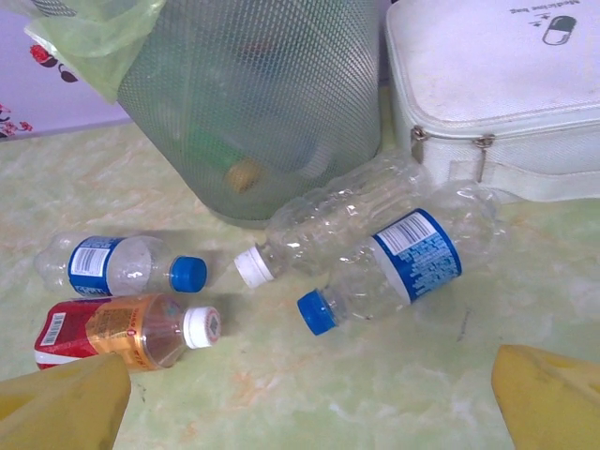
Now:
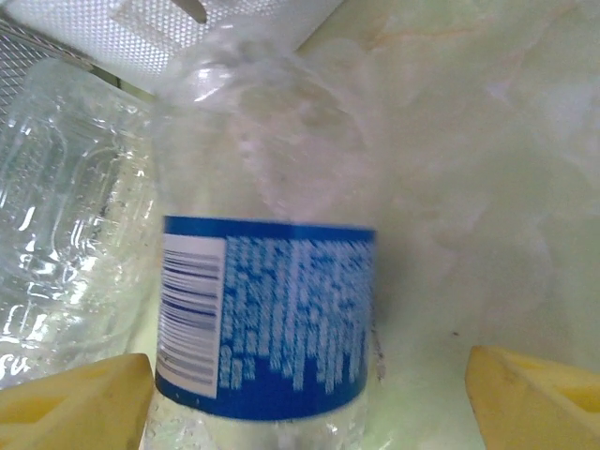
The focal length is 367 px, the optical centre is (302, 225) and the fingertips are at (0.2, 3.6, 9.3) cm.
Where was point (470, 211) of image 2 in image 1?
[527, 299]
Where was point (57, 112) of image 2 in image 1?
[405, 170]
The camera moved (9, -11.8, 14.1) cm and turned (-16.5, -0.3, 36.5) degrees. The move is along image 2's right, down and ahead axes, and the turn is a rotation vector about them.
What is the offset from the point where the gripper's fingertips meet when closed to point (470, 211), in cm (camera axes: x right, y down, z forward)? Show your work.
Same point in image 1: (527, 299)
Lens distortion: small
Corrected for the turn = (527, 299) rotated by (16.5, 0.3, -36.5) degrees = (505, 44)
Shift in y = 44 − 211 = -167 px
Pixels from centre = 44 − 225 = -181 px
Depth = (focal length × move down − pixels from centre × move ahead) / shift = (367 × (-11.8) − (-181) × 14.1) / (-167) = (-4330.6 − (-2552.1)) / (-167) = -1778.5 / (-167) = 10.6 cm
Right of the camera = (x − centre x) × depth / focal length = (470 − 302) × 10.6 / 367 = 4.9 cm
Down from the camera = (y − centre y) × depth / focal length = (211 − 225) × 10.6 / 367 = -0.4 cm
From the fingertips = (right, down, depth) − fingertips = (4.9, -0.4, 10.6) − (0.2, 3.6, 9.3) = (4.7, -4.0, 1.3) cm
Between the fingers? no
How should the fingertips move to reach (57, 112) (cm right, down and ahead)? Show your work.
Same point in image 1: (405, 170)
Lens distortion: small
Corrected for the turn = (405, 170) rotated by (16.5, 0.3, -36.5) degrees = (324, 1)
Shift in x = 324 − 57 = 267 px
Pixels from centre = 324 − 302 = 22 px
Depth = (focal length × move right − pixels from centre × move ahead) / shift = (367 × 9 − 22 × 14.1) / 267 = (3303 − 310.2) / 267 = 2992.8 / 267 = 11.2 cm
Right of the camera = (x − centre x) × depth / focal length = (57 − 302) × 11.2 / 367 = -7.5 cm
Down from the camera = (y − centre y) × depth / focal length = (112 − 225) × 11.2 / 367 = -3.4 cm
From the fingertips = (right, down, depth) − fingertips = (-7.5, -3.4, 11.2) − (0.2, 3.6, 9.3) = (-7.7, -7.0, 1.9) cm
Between the fingers? no
